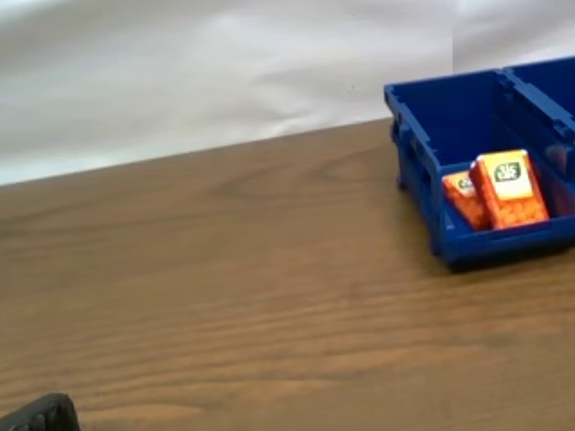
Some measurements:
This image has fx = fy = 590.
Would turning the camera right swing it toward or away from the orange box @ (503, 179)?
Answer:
Toward
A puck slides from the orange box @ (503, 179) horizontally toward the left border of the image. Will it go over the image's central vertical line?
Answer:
Yes
